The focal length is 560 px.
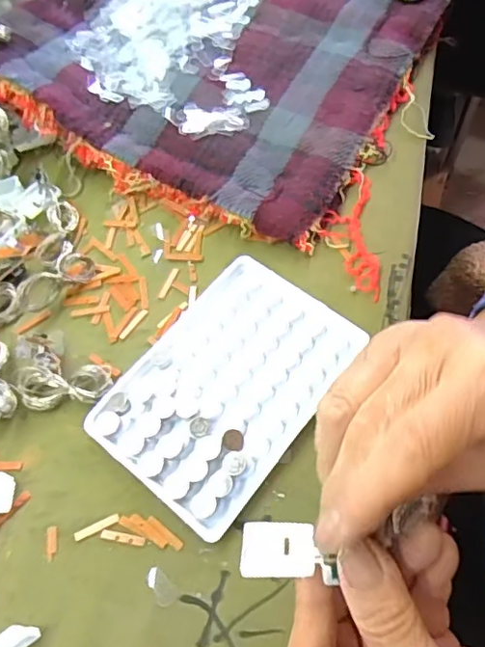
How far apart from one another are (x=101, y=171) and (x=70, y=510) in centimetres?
21.6

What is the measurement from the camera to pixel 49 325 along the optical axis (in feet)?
1.127

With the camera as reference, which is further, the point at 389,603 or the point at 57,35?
the point at 57,35

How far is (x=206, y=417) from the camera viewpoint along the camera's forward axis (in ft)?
0.981

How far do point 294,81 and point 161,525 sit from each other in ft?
0.981

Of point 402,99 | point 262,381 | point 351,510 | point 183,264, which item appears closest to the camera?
point 351,510

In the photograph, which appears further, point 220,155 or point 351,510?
point 220,155

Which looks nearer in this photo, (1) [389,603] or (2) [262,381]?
(1) [389,603]

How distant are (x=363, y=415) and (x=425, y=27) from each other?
0.336 m

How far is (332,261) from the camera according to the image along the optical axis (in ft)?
1.102

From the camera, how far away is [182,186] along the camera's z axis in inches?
14.19

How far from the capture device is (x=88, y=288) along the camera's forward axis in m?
0.350

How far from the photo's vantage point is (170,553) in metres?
0.276

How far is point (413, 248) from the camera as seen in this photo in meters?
0.332

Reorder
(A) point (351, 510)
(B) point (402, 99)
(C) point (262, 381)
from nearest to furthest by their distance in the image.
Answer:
(A) point (351, 510), (C) point (262, 381), (B) point (402, 99)

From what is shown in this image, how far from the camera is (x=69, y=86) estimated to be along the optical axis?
0.393 metres

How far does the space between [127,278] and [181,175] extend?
0.075m

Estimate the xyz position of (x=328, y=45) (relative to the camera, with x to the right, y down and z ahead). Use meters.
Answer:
(0.064, -0.208, 0.403)

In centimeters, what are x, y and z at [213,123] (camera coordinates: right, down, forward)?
(-1.9, -13.5, 37.7)

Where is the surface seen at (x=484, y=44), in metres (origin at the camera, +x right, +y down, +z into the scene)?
(0.288, -0.333, 0.626)

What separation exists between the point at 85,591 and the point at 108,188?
23.7cm

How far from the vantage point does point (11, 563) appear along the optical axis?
0.938ft

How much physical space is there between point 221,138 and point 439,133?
3.092 feet
